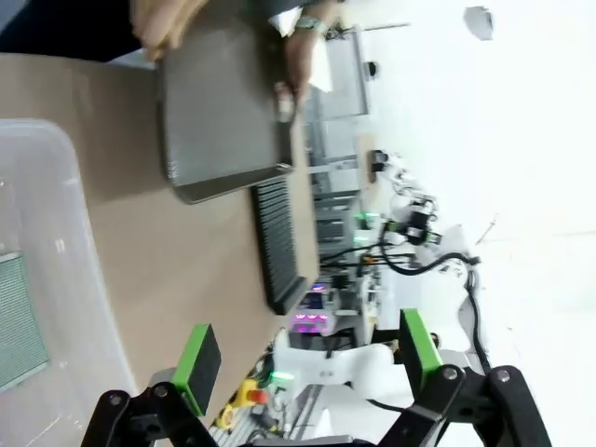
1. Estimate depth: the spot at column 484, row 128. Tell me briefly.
Approximately 371 cm.
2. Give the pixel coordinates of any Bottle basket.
The camera can't see the Bottle basket from here.
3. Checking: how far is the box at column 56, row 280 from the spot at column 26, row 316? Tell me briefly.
Roughly 5 cm.
